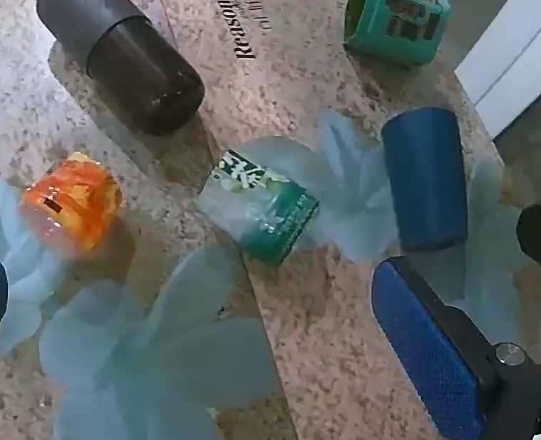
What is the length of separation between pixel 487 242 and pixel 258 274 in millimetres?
244

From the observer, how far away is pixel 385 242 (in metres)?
0.39

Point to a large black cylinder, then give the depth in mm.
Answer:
(121, 47), 313 mm

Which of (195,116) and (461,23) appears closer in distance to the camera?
(195,116)

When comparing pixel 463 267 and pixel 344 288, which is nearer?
pixel 344 288

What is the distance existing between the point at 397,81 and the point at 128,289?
0.35 meters

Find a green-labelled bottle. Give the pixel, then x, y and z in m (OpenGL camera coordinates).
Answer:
(259, 207), at (-0.008, 0.008, -0.304)

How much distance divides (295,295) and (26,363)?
8.59 inches

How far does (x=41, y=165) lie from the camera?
33.4 centimetres

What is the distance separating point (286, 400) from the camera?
32.4 centimetres

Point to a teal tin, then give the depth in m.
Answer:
[397, 15], 0.384 m

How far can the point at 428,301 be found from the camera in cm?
9.7

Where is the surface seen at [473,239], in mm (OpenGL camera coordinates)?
(207, -27, -413)

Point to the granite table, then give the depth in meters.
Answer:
(277, 374), 0.329 meters

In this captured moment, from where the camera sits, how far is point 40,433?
0.27 metres

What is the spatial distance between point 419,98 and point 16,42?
44.3 centimetres

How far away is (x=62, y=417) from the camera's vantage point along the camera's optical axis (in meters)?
0.28

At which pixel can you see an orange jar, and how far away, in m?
[71, 207], 0.267 m

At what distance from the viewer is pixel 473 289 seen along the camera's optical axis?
0.39 metres

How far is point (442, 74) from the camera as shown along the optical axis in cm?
48.1

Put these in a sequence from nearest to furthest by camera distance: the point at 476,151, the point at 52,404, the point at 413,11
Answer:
the point at 52,404 < the point at 413,11 < the point at 476,151

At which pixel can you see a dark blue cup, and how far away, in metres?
(424,177), 0.355 metres

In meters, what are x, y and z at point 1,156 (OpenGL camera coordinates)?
(-0.233, 0.048, -0.326)
